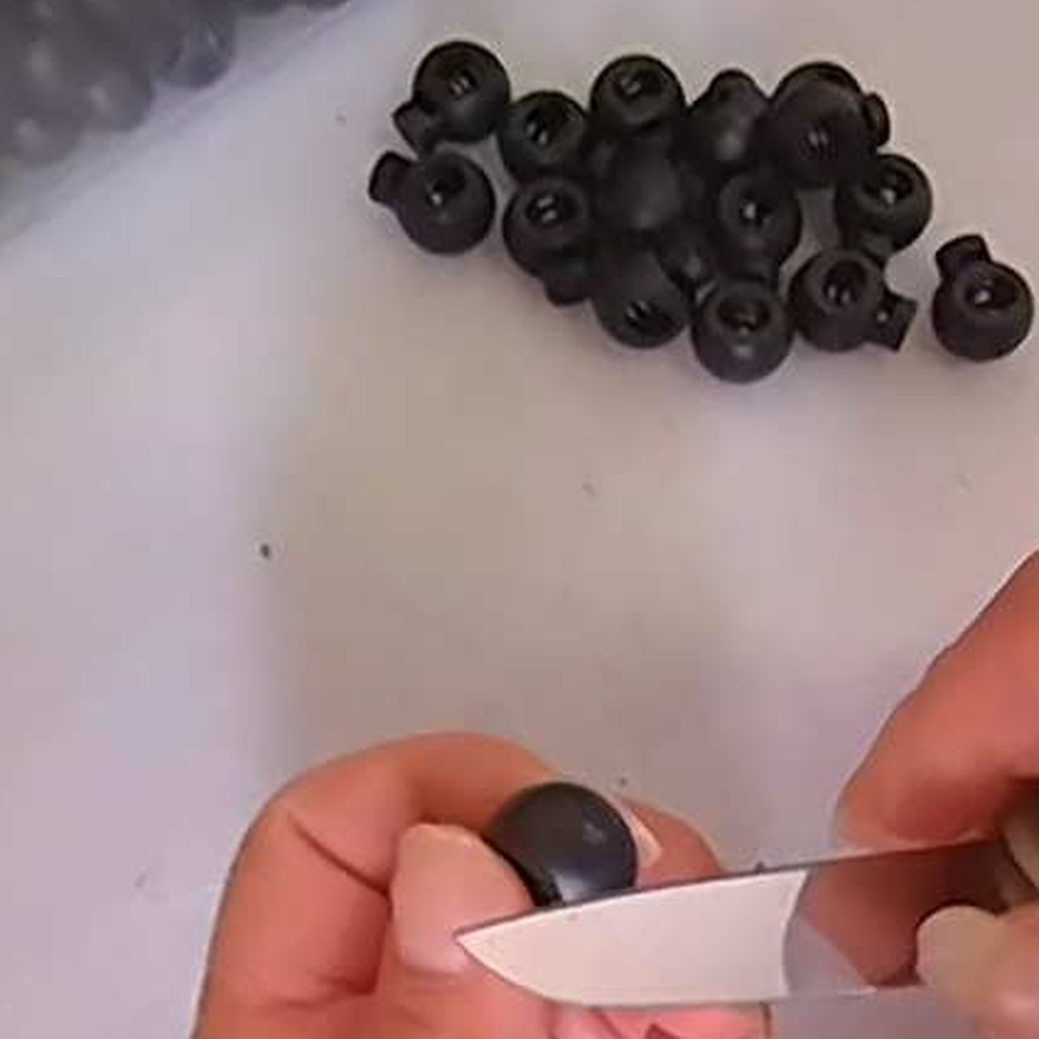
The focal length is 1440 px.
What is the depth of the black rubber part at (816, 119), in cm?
27.9
